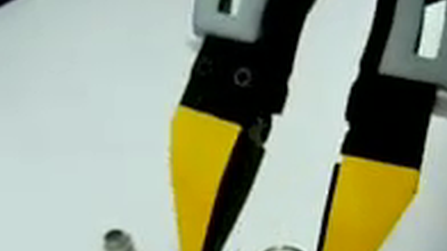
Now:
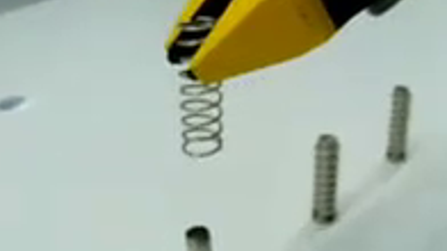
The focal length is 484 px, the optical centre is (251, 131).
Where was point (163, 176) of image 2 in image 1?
out of view
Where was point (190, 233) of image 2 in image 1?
out of view
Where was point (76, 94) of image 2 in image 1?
out of view
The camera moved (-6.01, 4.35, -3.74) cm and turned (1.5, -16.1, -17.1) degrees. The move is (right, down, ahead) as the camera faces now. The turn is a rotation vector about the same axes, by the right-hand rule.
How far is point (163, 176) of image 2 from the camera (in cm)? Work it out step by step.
Same point in image 1: out of view, so can't triangulate
Depth by eye ≈ 35.7 cm
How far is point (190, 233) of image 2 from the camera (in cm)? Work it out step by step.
Same point in image 1: out of view, so can't triangulate
Depth by eye ≈ 20.9 cm
